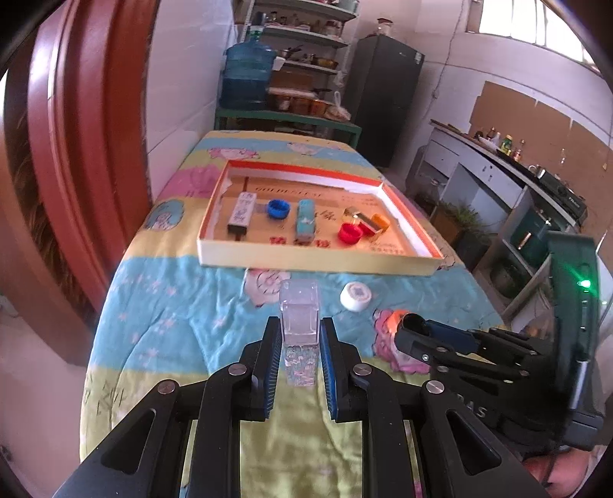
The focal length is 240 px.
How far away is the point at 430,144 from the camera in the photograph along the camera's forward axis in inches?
53.57

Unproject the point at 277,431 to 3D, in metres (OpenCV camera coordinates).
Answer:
(-0.017, 0.117, 0.133)

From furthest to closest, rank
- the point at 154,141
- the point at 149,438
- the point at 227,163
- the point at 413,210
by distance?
the point at 413,210, the point at 227,163, the point at 154,141, the point at 149,438

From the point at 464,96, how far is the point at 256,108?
1.891 m

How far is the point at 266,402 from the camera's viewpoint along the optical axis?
0.068 meters

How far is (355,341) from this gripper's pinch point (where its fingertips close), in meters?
0.093

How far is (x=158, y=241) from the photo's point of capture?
239 mm

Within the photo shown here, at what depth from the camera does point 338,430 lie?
140 millimetres

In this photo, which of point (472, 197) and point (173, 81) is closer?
point (173, 81)

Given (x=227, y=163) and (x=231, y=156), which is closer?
(x=227, y=163)

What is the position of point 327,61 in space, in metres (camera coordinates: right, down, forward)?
(0.239, -1.886, 1.616)

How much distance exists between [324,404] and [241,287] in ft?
0.422

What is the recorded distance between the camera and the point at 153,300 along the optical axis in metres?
0.185

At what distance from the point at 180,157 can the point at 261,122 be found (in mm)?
1580

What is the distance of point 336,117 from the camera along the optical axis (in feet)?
3.785

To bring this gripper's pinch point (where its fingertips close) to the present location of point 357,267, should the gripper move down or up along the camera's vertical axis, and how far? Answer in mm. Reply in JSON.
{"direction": "up", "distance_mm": 29}

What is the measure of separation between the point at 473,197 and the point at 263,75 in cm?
159.2

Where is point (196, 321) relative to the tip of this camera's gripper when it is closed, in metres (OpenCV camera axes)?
(-0.089, 0.016, 0.052)

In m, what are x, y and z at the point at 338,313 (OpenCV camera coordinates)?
(0.035, 0.049, 0.222)

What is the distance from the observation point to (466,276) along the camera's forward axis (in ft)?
1.042

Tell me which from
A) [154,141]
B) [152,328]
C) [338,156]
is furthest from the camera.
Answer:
[338,156]

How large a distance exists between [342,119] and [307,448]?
56.19 inches

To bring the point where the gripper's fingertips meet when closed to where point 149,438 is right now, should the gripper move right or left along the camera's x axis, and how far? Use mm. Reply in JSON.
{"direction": "left", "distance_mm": 41}

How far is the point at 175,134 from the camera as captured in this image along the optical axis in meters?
0.358

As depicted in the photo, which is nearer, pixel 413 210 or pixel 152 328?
pixel 152 328

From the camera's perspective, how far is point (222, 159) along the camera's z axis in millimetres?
453

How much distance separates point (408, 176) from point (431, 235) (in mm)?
1780
